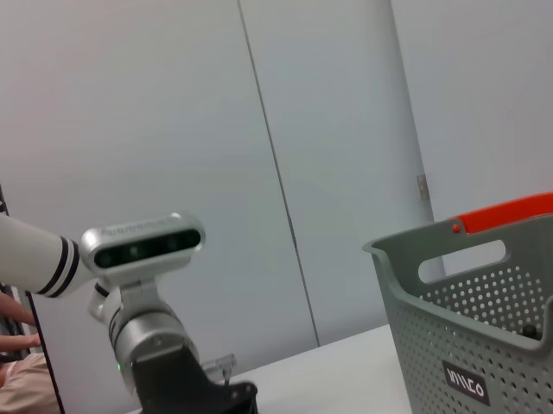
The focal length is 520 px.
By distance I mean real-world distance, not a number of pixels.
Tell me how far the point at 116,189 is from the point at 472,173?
1.759 ft

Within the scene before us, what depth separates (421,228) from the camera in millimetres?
585

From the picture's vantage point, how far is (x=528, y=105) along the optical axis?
0.67 metres

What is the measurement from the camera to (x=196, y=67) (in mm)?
815

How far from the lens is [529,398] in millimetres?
330

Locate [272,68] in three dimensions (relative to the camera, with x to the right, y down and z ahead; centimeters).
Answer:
(-1.5, -22.9, 84.7)

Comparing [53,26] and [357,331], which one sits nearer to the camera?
[53,26]

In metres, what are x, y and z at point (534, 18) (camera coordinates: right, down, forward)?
(0.305, -0.232, 0.638)

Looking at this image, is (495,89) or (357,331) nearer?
(495,89)

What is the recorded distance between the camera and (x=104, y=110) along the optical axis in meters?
0.78

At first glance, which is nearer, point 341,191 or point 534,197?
point 534,197

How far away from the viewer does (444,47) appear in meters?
0.79

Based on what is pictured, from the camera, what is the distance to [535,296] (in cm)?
60.7

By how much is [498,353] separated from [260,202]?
545 mm

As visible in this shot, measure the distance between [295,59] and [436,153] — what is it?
278 mm

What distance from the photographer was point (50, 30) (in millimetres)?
758

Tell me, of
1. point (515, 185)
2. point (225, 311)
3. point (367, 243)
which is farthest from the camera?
point (225, 311)

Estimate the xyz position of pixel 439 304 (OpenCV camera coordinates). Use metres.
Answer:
(0.177, 0.106, 0.591)

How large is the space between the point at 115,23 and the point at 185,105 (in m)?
0.15

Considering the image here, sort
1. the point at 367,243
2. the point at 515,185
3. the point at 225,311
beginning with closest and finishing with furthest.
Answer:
the point at 367,243 < the point at 515,185 < the point at 225,311

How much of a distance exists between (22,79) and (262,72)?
0.35 m

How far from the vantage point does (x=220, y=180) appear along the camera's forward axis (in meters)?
0.83

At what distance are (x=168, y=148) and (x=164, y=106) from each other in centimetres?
6.5
